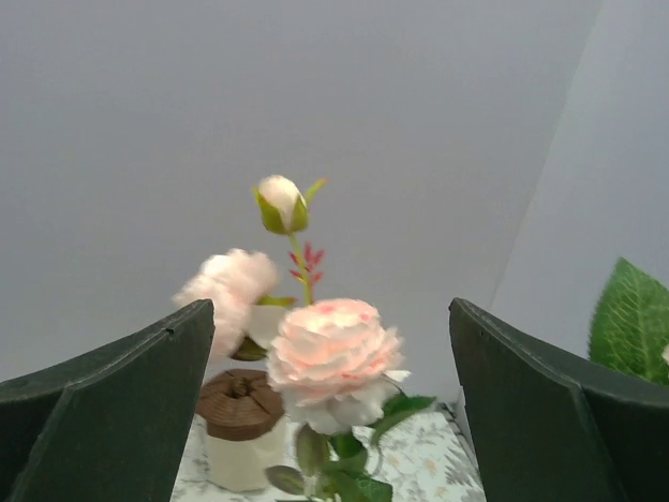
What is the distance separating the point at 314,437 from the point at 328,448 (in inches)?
0.42

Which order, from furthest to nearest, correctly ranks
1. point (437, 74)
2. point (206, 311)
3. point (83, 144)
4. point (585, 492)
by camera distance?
point (437, 74) > point (83, 144) > point (206, 311) > point (585, 492)

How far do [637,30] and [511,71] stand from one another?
0.133 metres

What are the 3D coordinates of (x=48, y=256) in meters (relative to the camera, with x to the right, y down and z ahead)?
(-0.348, 0.007, 0.507)

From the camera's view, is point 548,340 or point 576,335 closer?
point 576,335

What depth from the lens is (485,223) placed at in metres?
0.627

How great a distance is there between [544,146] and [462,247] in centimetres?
18.0

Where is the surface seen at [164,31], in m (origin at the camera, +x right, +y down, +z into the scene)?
(-0.179, -0.231, 0.441)

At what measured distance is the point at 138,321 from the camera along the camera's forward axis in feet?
1.864

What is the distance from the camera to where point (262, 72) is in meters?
0.477

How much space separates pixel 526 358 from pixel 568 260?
52.5cm

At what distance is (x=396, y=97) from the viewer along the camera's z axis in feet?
1.710

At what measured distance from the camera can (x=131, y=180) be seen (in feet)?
1.619

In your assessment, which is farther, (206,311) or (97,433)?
(206,311)

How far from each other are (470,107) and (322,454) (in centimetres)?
46.7

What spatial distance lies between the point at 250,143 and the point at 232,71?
0.267 ft

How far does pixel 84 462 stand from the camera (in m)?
0.073

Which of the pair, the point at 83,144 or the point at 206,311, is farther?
the point at 83,144

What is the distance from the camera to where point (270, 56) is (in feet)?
1.549

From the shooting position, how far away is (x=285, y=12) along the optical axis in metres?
0.456

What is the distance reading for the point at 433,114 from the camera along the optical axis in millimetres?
540

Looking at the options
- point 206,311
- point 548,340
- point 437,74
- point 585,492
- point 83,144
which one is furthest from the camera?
point 548,340

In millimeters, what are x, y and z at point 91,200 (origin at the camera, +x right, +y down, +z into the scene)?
(-286, -60, 492)
